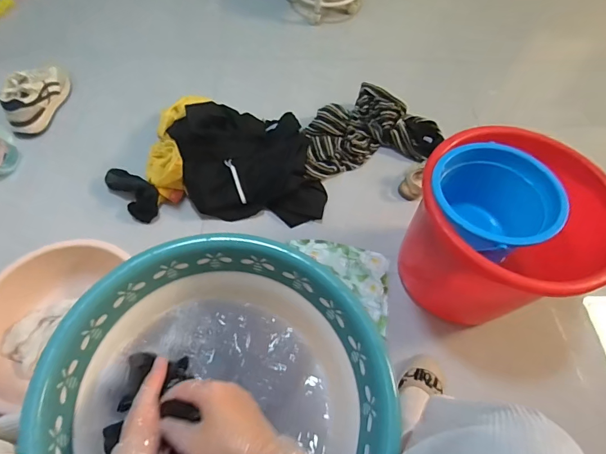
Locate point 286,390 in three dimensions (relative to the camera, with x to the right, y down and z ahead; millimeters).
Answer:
(-24, 218, 516)

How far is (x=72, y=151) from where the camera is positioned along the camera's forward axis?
40.08 inches

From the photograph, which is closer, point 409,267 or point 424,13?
point 409,267

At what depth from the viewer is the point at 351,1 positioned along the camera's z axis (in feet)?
4.752

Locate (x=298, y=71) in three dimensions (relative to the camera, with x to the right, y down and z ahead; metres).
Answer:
(-0.020, -0.590, 1.471)

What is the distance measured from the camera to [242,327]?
1.796 feet

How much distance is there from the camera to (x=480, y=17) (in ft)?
6.221

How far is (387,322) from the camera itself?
0.881 meters

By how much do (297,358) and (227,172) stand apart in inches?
21.60

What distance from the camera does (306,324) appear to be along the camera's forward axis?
1.872 feet

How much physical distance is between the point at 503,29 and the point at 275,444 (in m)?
2.208

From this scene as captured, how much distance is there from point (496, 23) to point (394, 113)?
4.101 ft

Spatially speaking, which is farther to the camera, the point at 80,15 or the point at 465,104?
the point at 465,104

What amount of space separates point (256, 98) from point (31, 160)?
0.663 m

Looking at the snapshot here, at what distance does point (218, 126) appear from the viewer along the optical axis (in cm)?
97.7

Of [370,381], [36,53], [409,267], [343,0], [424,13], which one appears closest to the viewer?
[370,381]

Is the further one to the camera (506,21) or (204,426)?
(506,21)

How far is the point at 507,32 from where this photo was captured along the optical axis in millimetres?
1961

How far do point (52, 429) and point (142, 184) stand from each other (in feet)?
2.219

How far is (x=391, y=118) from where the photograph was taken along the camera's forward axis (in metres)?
1.100

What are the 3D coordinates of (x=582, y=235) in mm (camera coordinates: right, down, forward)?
(511, 15, 756)

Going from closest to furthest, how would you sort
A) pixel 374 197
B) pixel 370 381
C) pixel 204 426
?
pixel 204 426 < pixel 370 381 < pixel 374 197

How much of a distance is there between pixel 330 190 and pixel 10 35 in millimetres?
1263
